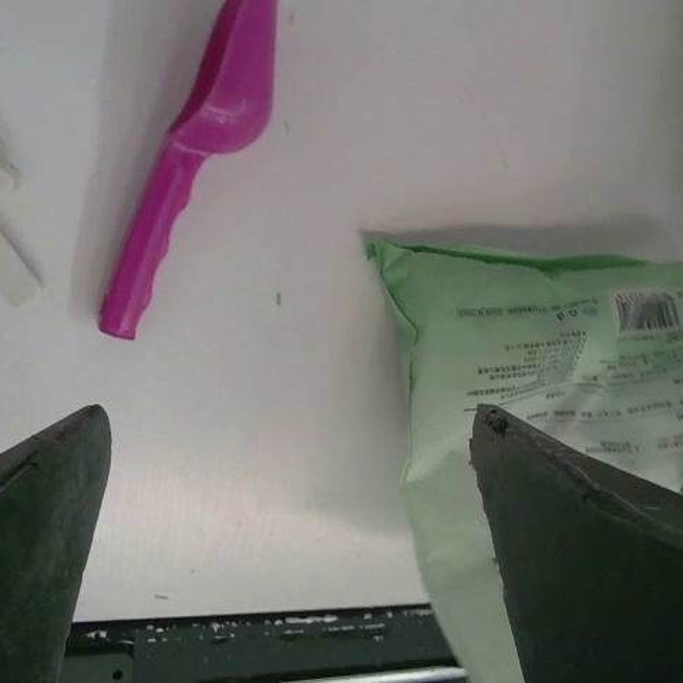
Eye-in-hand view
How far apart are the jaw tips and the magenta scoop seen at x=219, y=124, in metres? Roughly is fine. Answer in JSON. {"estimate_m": 0.22}
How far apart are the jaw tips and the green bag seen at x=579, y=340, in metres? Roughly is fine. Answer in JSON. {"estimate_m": 0.30}
